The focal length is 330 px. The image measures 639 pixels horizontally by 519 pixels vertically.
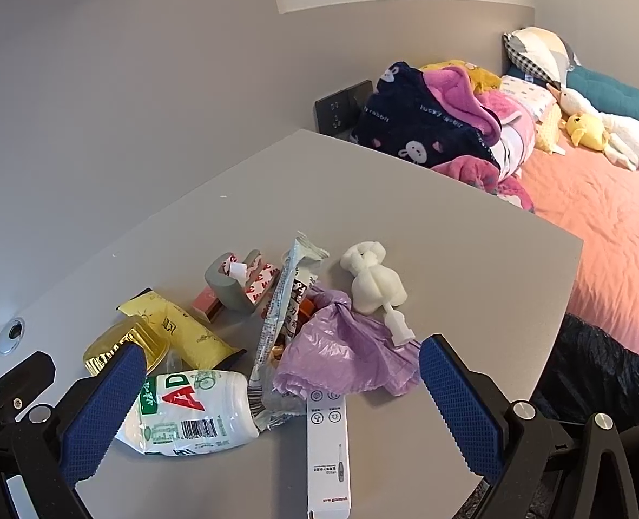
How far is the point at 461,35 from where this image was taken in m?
0.878

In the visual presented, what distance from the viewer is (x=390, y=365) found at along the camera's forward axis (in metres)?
0.206

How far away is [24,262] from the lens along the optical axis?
1.030 ft

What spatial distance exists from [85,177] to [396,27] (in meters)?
0.724

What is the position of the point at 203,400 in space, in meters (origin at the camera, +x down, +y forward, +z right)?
(0.099, 0.206, -0.078)

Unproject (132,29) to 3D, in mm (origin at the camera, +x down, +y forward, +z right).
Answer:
(-287, 289, -224)

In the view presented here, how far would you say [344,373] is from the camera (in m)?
0.209

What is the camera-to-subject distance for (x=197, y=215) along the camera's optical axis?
1.397 ft

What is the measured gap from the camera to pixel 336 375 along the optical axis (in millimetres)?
206

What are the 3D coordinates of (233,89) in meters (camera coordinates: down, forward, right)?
(-0.258, 0.442, -0.125)

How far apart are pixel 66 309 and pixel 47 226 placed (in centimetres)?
11.5

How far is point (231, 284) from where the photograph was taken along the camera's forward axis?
256mm

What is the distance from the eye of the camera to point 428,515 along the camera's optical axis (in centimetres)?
16.7

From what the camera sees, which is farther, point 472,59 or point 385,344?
point 472,59

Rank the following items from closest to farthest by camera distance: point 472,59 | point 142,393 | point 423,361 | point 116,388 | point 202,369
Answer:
point 116,388 → point 423,361 → point 142,393 → point 202,369 → point 472,59

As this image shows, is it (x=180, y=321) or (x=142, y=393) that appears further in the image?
(x=180, y=321)

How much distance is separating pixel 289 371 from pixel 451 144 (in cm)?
49.1

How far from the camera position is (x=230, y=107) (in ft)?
1.496

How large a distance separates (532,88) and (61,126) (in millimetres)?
1707

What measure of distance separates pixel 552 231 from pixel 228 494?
42.6 cm

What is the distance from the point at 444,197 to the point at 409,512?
0.346 m

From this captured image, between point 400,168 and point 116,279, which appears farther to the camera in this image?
point 400,168

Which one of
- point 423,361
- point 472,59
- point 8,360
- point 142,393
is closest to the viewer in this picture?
point 423,361
